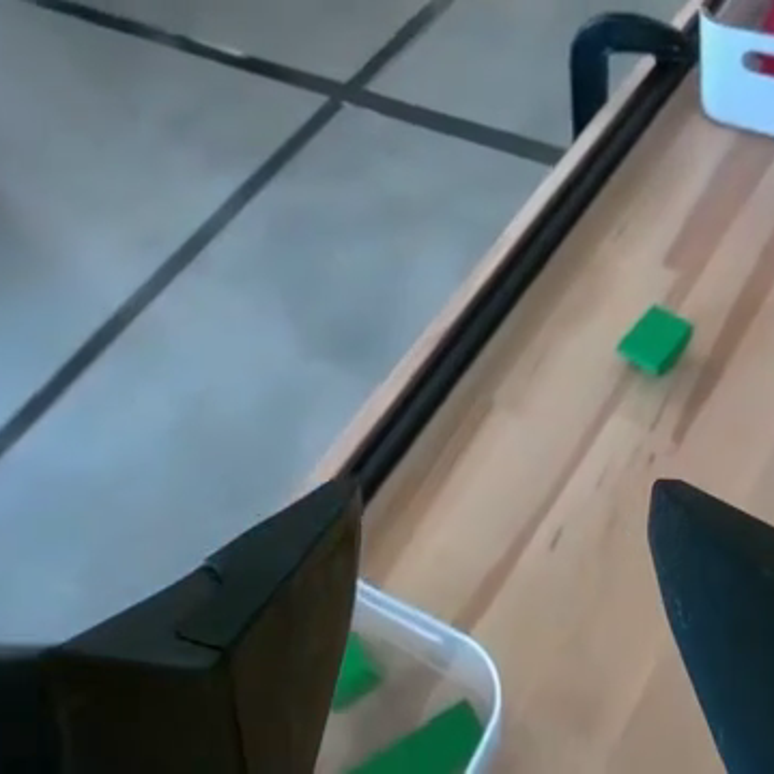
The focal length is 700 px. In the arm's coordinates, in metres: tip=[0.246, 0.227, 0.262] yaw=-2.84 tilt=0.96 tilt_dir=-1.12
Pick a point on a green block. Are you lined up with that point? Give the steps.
Green block: at (654, 340)
Going straight down, the gripper lands at: (601, 748)
Error right in the image ≈ 0.057 m
Error up in the image ≈ 0.217 m
Image right, in the arm's axes = (cos(yaw), sin(yaw)) = (cos(-2.84), sin(-2.84)) = (-0.955, -0.297)
Image up, in the arm's axes = (-sin(yaw), cos(yaw)) = (0.297, -0.955)
Move = error right * image right + error up * image up = 0.057 * (-0.955, -0.297) + 0.217 * (0.297, -0.955) = (0.010, -0.224) m
Goal = tip + move = (0.246, 0.227) + (0.010, -0.224) = (0.256, 0.003) m
Distance to move = sqrt(0.010^2 + (-0.224)^2) = 0.224 m
Lined up (within 0.02 m)? 0.224 >= 0.02, so no
